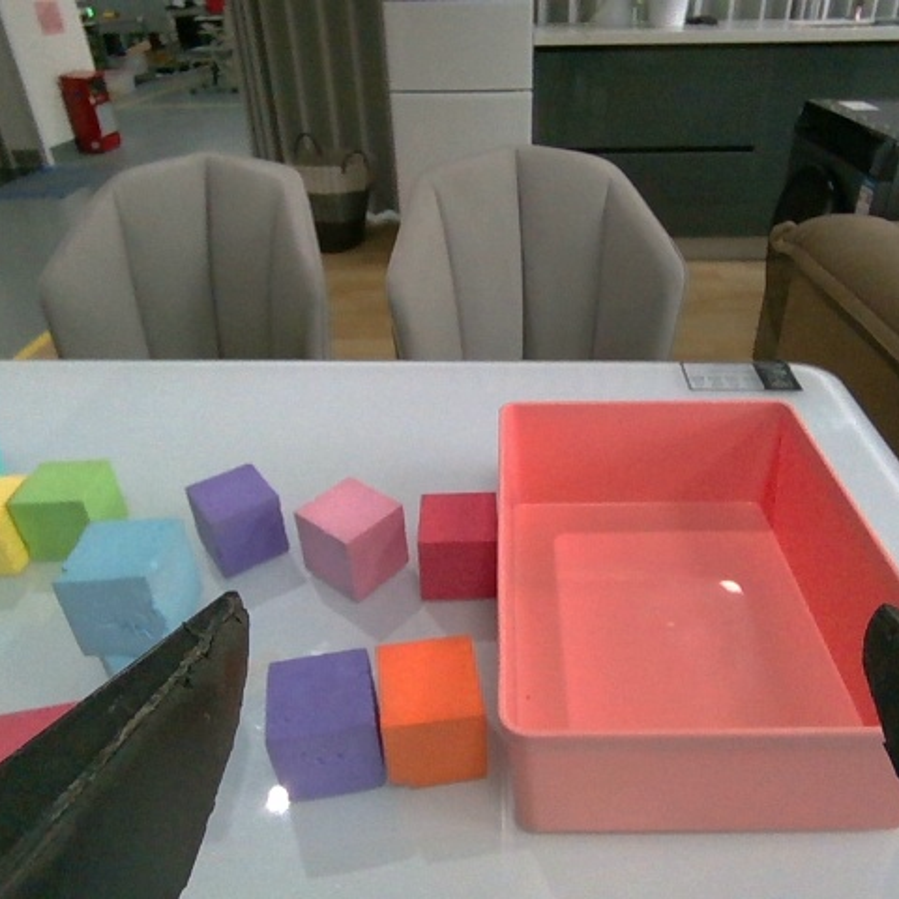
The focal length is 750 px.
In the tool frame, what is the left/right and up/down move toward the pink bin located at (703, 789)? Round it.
Right by 0.10 meters, down by 0.28 meters
